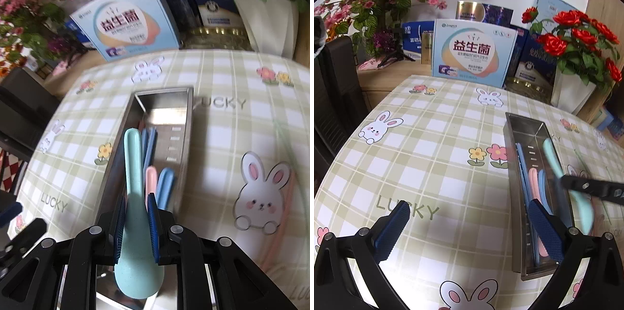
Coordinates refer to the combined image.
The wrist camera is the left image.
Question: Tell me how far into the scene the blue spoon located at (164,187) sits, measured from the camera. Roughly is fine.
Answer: 18 cm

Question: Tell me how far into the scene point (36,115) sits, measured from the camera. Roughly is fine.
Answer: 50 cm

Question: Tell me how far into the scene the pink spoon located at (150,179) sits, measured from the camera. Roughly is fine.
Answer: 19 cm

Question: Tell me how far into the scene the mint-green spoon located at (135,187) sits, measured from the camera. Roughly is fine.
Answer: 13 cm

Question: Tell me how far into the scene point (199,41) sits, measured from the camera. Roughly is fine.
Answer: 37 cm

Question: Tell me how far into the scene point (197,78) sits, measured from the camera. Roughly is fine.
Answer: 26 cm

